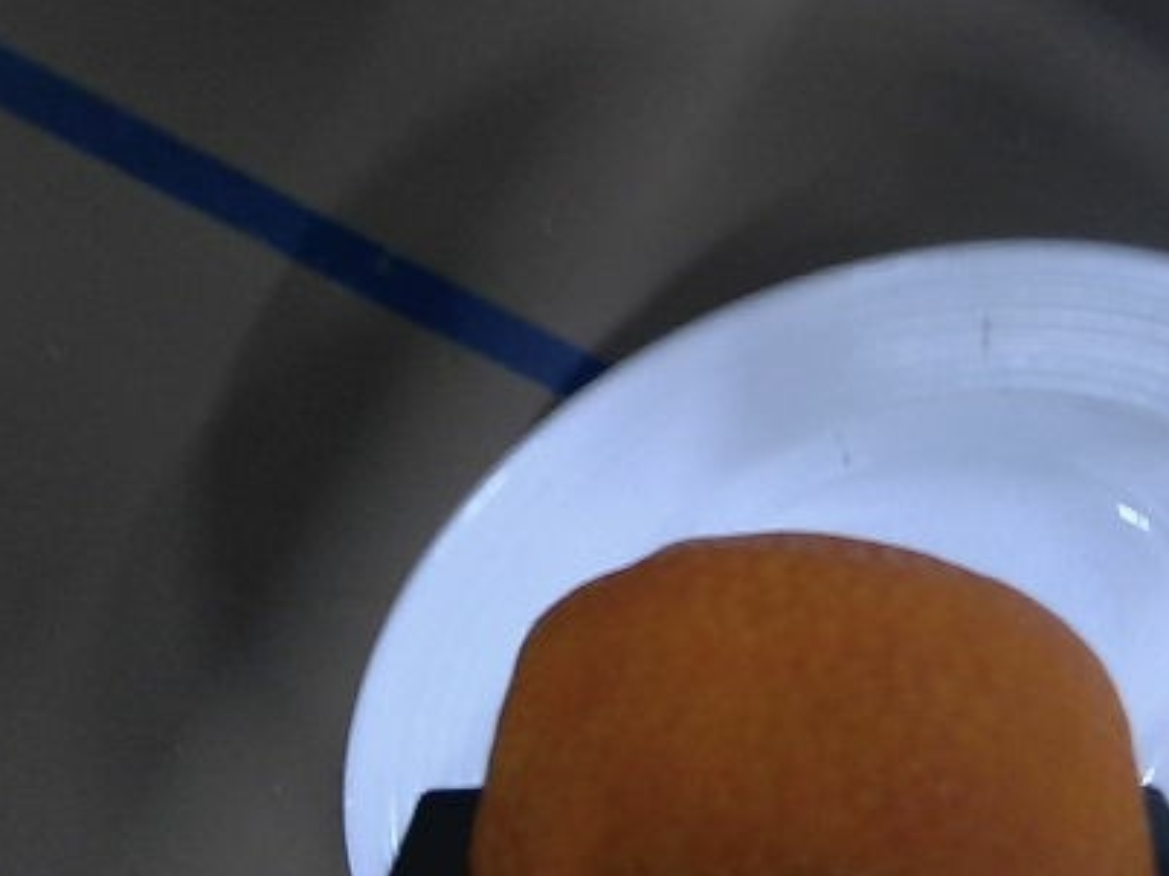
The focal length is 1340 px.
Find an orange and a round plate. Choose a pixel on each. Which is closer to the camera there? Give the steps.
Orange: at (813, 810), depth ≈ 13.2 cm
Round plate: at (1126, 433), depth ≈ 24.9 cm
Comparison: 13.2 < 24.9
Closer: orange
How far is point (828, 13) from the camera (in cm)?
21.9
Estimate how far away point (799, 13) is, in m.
0.22
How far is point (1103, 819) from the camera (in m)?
0.14
